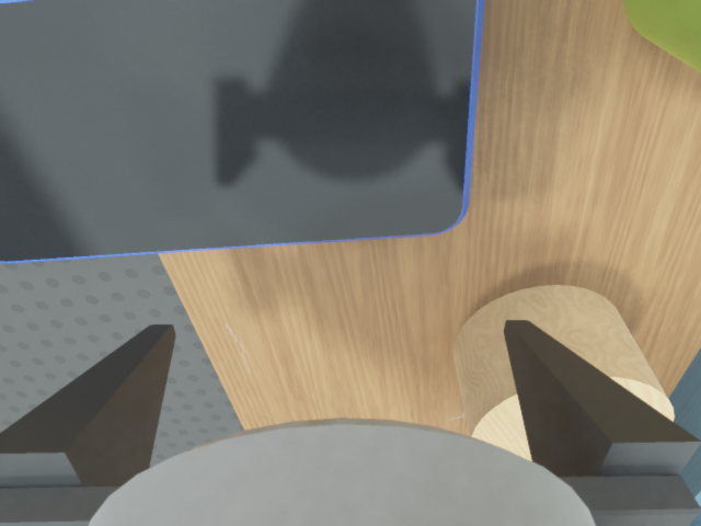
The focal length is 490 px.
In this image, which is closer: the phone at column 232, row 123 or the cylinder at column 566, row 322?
The phone
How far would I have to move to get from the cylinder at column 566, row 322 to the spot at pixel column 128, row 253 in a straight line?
Roughly 5.1 inches
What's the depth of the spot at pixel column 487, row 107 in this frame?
Roughly 4.8 inches
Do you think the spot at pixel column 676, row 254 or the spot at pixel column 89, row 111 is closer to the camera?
The spot at pixel column 89, row 111
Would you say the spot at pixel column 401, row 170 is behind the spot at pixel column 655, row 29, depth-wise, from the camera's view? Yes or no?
Yes
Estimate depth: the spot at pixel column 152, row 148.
Roughly 4.7 inches
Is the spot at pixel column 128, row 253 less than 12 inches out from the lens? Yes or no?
Yes
